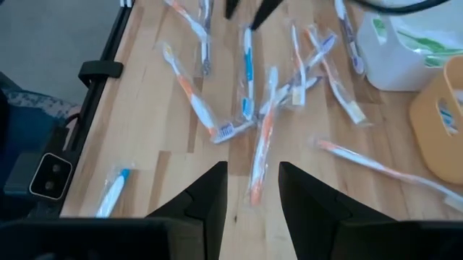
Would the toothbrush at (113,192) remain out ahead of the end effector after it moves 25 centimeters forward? no
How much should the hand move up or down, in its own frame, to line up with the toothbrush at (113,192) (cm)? 10.3 centimeters down
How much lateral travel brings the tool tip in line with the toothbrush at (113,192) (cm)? 14.5 centimeters left
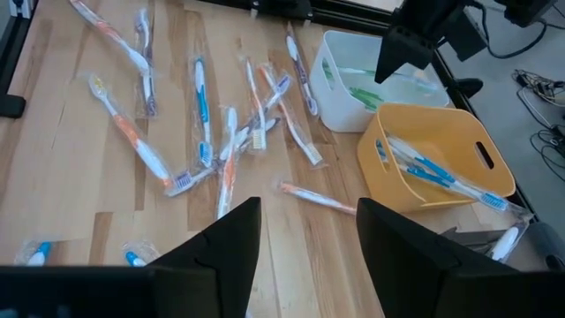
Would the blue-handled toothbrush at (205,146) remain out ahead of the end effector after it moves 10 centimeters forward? yes
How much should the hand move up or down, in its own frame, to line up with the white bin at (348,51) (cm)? 5.7 centimeters up
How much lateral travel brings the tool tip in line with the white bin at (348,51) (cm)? 9.8 centimeters right
